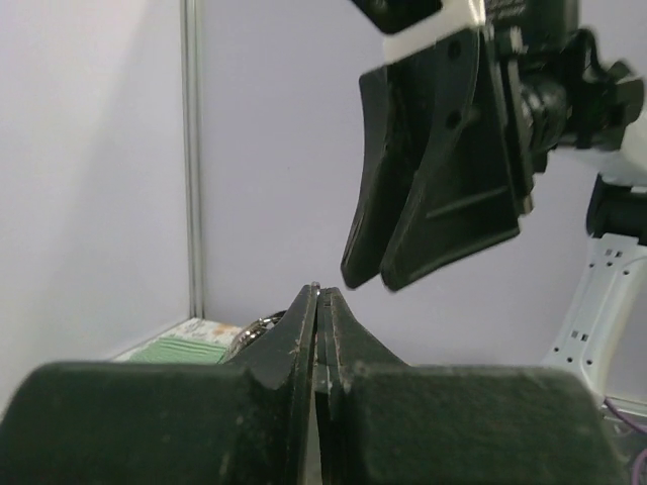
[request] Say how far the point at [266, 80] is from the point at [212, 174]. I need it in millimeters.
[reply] ~254 mm
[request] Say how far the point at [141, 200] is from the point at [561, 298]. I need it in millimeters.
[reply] ~856 mm
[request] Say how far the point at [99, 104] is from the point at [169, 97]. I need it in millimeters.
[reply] ~180 mm
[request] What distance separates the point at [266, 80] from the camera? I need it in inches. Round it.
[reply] ~34 in
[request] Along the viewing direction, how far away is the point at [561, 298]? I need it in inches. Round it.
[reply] ~28 in
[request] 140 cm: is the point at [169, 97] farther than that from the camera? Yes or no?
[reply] No
